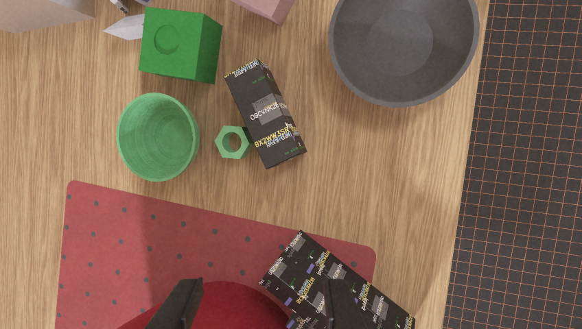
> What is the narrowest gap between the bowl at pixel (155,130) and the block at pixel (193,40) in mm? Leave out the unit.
22
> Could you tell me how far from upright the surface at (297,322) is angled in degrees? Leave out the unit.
90
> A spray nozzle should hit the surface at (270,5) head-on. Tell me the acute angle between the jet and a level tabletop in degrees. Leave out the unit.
90
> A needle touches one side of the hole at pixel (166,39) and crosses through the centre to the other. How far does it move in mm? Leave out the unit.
33
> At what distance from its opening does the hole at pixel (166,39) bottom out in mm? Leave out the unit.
3
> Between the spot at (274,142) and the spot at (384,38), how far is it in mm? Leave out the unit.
166
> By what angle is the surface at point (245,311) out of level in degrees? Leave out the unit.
83
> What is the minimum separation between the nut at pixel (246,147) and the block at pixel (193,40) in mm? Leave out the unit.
55
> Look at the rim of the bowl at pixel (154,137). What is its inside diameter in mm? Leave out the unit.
97
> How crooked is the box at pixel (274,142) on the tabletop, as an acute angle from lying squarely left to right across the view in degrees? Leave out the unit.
65
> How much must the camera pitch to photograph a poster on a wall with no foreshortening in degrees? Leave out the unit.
76
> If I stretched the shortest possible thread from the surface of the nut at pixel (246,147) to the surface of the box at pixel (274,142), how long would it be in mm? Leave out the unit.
13
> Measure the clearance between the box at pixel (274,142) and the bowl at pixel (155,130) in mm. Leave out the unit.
54
